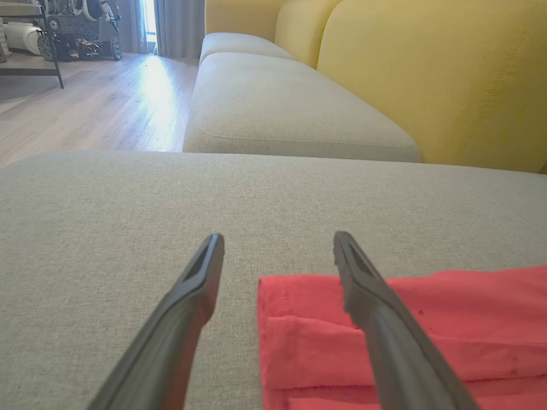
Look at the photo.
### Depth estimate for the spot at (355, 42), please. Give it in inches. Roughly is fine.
44

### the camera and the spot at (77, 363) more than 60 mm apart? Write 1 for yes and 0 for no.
1

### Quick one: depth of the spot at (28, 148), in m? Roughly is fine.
1.12

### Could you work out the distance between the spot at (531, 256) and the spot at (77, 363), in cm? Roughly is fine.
39

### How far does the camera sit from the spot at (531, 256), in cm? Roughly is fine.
27

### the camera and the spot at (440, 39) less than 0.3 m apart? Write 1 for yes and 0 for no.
0

